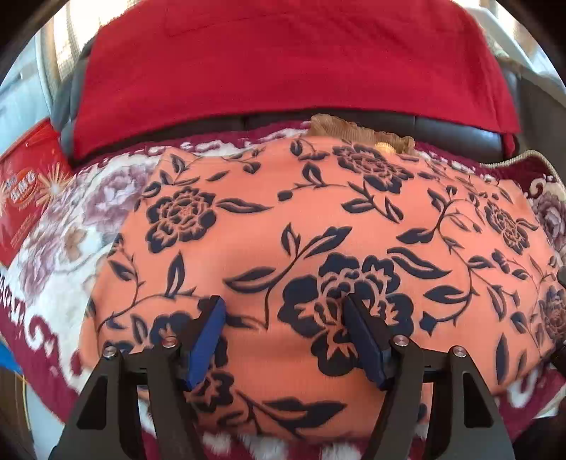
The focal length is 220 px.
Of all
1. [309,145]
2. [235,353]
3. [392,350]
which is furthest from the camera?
[309,145]

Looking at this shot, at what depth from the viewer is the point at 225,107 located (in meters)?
0.345

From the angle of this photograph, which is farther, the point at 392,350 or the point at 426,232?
the point at 426,232

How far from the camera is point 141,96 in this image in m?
0.333

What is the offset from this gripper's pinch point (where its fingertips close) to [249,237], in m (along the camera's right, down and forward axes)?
(-0.021, -0.037, 0.010)

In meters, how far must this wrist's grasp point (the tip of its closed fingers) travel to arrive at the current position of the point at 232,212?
0.073

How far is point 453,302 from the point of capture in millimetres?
92

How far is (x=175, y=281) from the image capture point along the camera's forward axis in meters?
0.131

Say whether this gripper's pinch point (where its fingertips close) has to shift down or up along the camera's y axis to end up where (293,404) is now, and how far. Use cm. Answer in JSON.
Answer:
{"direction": "down", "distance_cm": 3.8}

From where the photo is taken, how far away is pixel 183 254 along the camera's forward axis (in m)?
0.144

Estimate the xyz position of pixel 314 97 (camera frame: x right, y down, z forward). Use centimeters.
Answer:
(5.9, -26.3, 33.0)

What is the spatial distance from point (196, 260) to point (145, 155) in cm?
27.3

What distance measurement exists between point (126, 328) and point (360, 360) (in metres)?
0.145

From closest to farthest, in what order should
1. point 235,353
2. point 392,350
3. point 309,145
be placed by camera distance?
point 392,350
point 235,353
point 309,145

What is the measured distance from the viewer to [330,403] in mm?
76

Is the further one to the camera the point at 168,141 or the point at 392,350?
the point at 168,141

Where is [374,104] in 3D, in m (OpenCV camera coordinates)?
(0.172, -0.257, 0.321)

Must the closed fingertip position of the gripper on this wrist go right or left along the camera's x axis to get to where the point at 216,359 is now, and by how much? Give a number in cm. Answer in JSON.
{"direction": "left", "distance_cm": 3.3}

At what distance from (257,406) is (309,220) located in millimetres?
111

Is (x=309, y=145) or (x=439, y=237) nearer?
(x=439, y=237)

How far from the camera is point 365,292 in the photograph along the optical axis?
0.351 ft

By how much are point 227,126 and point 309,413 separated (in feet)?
1.404

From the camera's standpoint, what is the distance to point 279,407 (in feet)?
0.255

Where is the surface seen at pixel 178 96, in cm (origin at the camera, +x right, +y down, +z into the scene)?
(-21.6, -30.3, 33.7)

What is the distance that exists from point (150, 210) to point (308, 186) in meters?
0.143

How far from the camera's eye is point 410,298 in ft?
0.329

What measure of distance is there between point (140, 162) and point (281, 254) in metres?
0.295
